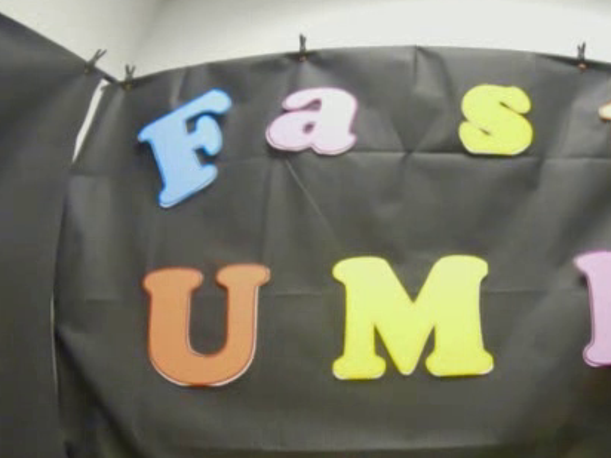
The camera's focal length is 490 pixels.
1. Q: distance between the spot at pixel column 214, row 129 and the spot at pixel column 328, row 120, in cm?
31.8 centimetres
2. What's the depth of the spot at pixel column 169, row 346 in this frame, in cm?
110.9 centimetres
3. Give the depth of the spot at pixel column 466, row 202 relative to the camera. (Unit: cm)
109.8 centimetres
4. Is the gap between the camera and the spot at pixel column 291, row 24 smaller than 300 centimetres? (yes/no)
yes
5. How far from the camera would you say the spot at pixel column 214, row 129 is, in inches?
52.6 inches
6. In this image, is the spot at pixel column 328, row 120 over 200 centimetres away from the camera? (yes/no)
no
